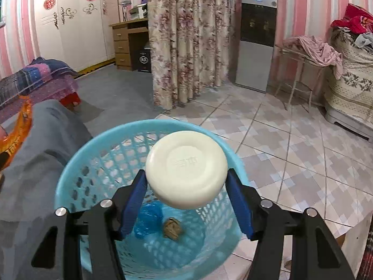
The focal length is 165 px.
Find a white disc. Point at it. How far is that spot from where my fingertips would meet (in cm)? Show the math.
Where the fingertips would meet: pixel (186, 173), depth ~ 12.9 cm
White disc: pixel (186, 168), depth ~ 10.7 cm
Ahead = object depth - fingertip depth = 10.7 - 12.9 = -2.2 cm
Right of the fingertips ~ -0.1 cm
Down from the fingertips ~ -1.0 cm
Straight-line distance = sqrt(ahead**2 + right**2 + down**2) = sqrt((-2.2)**2 + (-0.1)**2 + (-1.0)**2) = 2.4 cm
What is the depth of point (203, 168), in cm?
10.7
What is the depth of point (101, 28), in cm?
219.6
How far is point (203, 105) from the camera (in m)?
1.311
